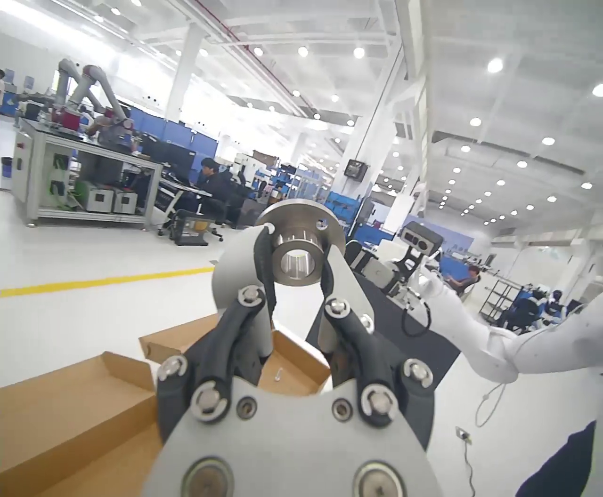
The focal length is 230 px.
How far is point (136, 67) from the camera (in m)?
5.76
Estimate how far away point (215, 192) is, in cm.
341.9
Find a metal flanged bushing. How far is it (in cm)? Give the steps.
Position in the image: (306, 227)
Opposite edges: (290, 199), (317, 281)
Size in the image = √((317 − 290)² + (281 − 199)²) = 86 px
Physical size ≈ 5.2 cm
Distance from the camera = focal length × physical size ÷ size in the image = 230 × 5.2 ÷ 86 = 13.9 cm
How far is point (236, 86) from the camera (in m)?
7.01
